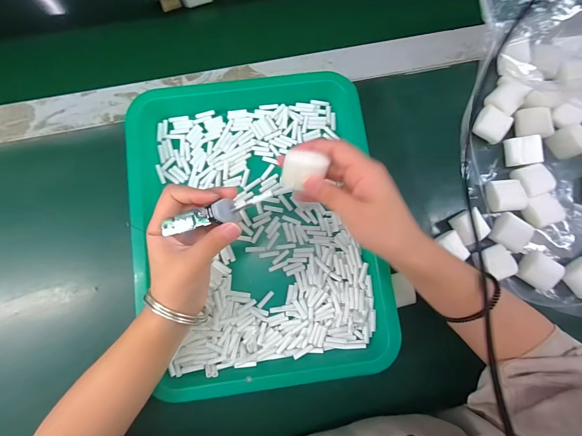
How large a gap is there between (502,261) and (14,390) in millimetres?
730

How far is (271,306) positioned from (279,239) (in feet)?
0.242

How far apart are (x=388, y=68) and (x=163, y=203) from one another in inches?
12.76

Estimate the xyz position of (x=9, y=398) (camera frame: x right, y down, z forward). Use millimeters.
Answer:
(-434, 279, 440)

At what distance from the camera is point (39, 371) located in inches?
19.21

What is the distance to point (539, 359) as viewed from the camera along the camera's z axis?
238 mm

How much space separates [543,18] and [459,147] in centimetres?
15.6

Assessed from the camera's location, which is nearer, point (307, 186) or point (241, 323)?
point (307, 186)

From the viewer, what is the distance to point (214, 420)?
29.8 centimetres

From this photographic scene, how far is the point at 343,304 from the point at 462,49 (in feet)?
1.183

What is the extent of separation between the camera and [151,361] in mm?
246

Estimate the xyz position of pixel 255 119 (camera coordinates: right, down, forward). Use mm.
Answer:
(-43, -119, 345)

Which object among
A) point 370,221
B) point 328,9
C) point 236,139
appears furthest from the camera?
point 328,9

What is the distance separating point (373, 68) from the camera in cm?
36.9

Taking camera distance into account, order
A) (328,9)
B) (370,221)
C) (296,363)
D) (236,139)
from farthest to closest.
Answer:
1. (328,9)
2. (236,139)
3. (296,363)
4. (370,221)

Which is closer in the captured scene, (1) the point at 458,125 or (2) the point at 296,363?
(2) the point at 296,363

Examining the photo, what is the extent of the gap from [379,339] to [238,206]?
20.0cm

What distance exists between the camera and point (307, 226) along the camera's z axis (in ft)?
1.073

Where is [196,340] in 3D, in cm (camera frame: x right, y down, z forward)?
(-9.9, 12.9, 30.0)

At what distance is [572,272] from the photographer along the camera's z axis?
1.106 feet

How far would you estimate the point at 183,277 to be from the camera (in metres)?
0.219

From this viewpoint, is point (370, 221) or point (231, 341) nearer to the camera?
point (370, 221)

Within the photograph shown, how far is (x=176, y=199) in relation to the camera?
231 millimetres
